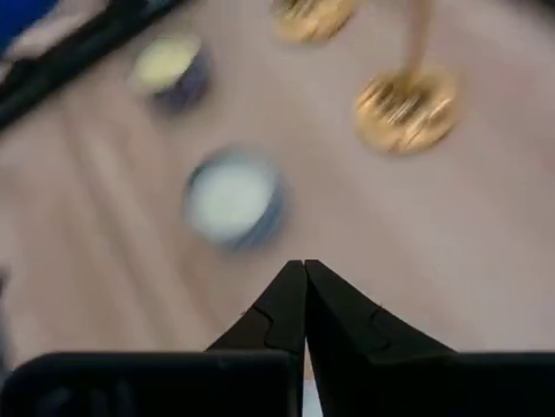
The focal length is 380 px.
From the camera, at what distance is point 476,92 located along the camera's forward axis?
0.409 metres

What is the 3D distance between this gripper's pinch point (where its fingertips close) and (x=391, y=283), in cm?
24.2

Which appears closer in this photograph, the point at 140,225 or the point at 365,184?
the point at 365,184

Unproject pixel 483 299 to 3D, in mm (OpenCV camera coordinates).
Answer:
(176, 78, 323)

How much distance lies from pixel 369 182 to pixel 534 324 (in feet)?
0.602

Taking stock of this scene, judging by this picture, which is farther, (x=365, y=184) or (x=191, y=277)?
(x=191, y=277)

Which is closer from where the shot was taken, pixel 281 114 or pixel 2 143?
pixel 281 114

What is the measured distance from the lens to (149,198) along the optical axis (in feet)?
1.486

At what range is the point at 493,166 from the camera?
0.368 metres

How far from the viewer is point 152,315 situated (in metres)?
0.399

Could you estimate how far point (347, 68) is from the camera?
0.941ft

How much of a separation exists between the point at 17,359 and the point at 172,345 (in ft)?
0.638

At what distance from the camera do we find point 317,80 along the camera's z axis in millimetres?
296

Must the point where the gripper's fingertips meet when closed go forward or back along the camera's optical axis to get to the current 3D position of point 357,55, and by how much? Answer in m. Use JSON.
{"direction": "forward", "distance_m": 0.178}

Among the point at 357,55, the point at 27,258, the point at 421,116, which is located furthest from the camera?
the point at 27,258

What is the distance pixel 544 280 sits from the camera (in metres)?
0.324

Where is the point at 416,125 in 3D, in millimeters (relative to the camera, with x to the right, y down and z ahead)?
(91, -54, 248)

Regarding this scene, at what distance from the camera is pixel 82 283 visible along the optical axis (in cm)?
43.1

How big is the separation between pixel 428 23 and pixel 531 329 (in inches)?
13.86

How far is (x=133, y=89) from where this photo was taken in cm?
52.3

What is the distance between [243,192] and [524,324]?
0.873ft

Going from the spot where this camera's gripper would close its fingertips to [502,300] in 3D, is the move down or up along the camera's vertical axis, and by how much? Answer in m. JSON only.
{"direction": "down", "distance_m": 0.059}

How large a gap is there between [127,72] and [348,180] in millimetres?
404

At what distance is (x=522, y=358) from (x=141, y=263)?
1.415 feet

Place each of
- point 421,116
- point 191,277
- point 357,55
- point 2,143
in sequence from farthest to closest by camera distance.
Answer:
1. point 2,143
2. point 191,277
3. point 357,55
4. point 421,116

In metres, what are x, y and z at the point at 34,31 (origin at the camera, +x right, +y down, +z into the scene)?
(-0.406, -0.294, 0.605)

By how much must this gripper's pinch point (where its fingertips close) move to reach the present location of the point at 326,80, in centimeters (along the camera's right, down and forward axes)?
(3.1, -11.8, 18.3)
